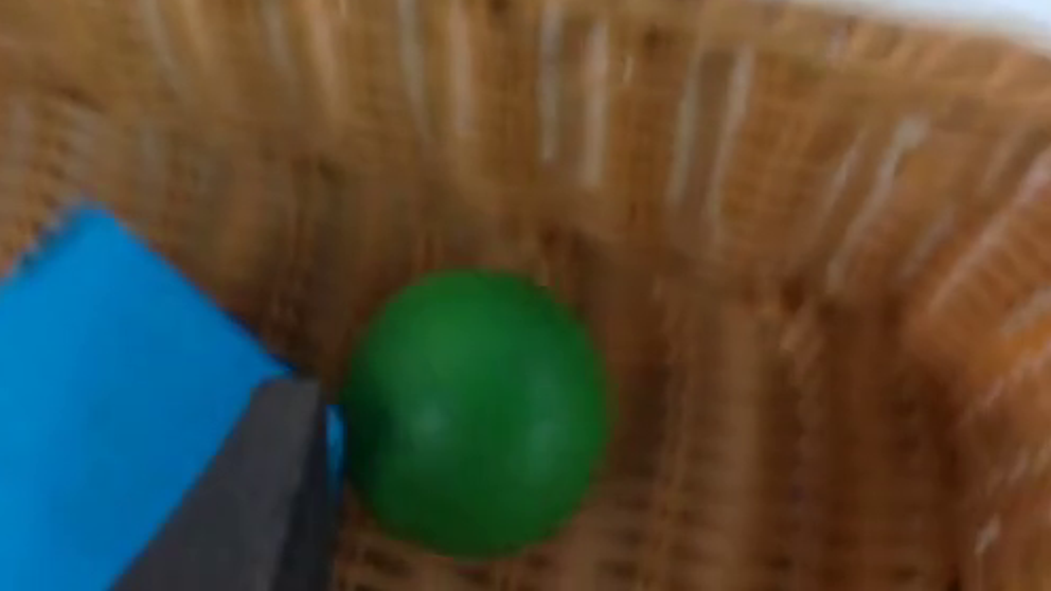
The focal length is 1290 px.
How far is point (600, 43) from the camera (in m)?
0.213
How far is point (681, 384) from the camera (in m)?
0.236
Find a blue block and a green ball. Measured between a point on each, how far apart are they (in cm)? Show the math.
Blue block: at (30, 454), depth ≈ 17.3 cm
Green ball: at (477, 390), depth ≈ 19.1 cm
Difference across the image ≈ 6.1 cm
Depth difference = 19.1 - 17.3 = 1.8 cm
Total distance = √(difference across the image² + depth difference²) = √(6.1² + 1.8²) = 6.4 cm
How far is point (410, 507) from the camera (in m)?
0.194
